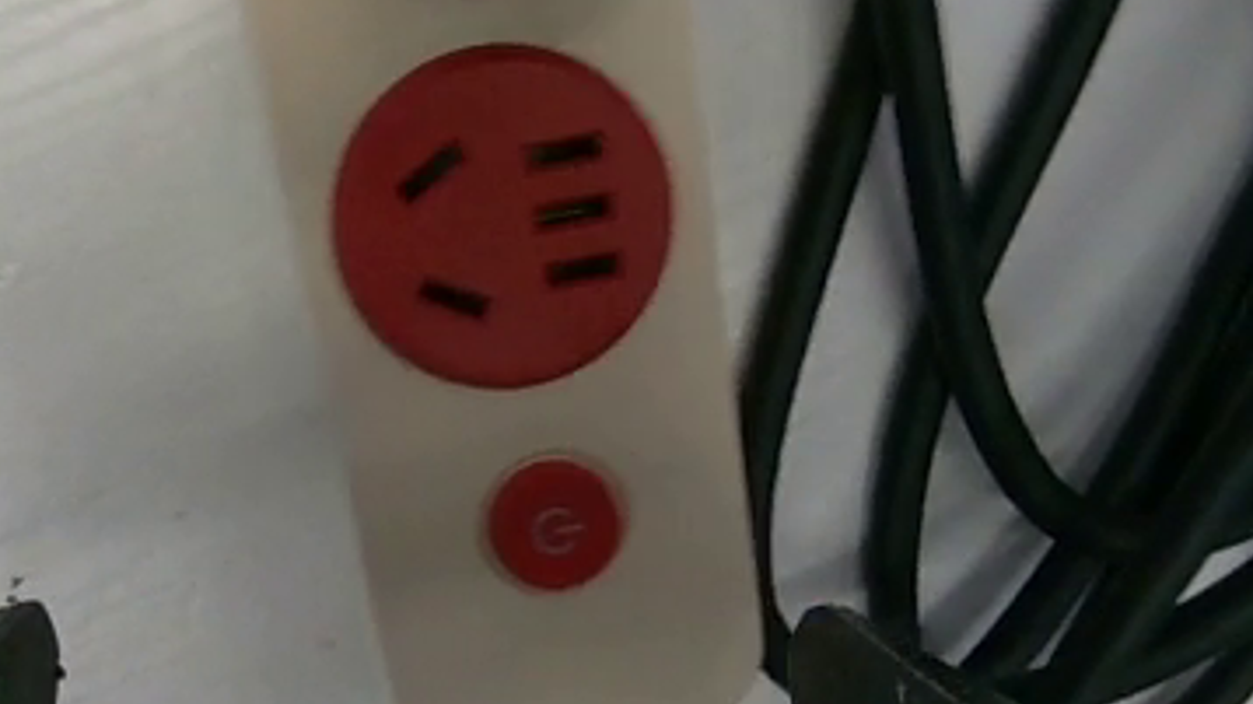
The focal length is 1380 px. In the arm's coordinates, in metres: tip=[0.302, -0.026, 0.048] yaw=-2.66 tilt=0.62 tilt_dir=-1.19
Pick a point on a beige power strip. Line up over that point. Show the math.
Beige power strip: at (512, 674)
Where the gripper would land: (410, 576)
Error right in the image ≈ 0.013 m
Error up in the image ≈ -0.014 m
Image right, in the arm's axes = (cos(yaw), sin(yaw)) = (cos(-2.66), sin(-2.66)) = (-0.886, -0.463)
Image up, in the arm's axes = (-sin(yaw), cos(yaw)) = (0.463, -0.886)
Move = error right × image right + error up × image up = 0.013 × (-0.886, -0.463) + (-0.014) × (0.463, -0.886) = (-0.018, 0.006) m
Target = tip + move = (0.302, -0.026) + (-0.018, 0.006) = (0.284, -0.020) m
Length of the move = √((-0.018)² + 0.006²) = 0.019 m
Lined up already (within 0.02 m)? 0.019 < 0.02, so yes
